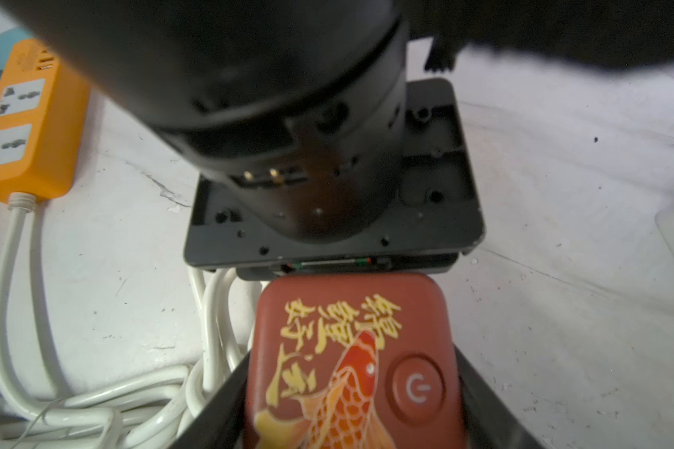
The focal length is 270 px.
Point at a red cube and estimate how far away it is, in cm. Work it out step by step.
Location: (345, 360)
Endpoints: (250, 361), (456, 361)
Size in the image = 456 - 250 = 206 px
True size: about 5.5 cm
Distance from the camera = focal length * true size / size in the image = 270 * 5.5 / 206 = 7.2 cm
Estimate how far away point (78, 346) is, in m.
0.175
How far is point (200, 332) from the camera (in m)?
0.177
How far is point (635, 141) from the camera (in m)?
0.232
